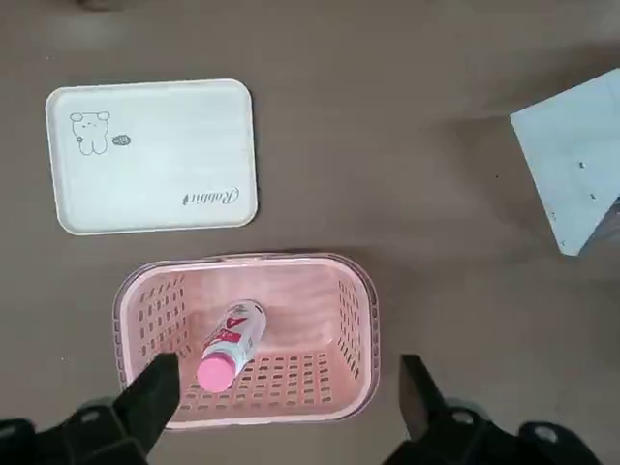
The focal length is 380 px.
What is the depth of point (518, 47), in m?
0.57
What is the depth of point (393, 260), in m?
0.59
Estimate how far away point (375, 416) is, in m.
0.61
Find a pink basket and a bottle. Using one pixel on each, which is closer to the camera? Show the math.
Pink basket: at (313, 372), depth ≈ 53.2 cm
Bottle: at (233, 341), depth ≈ 43.4 cm
Depths: 43.4 < 53.2
Closer to the camera: bottle
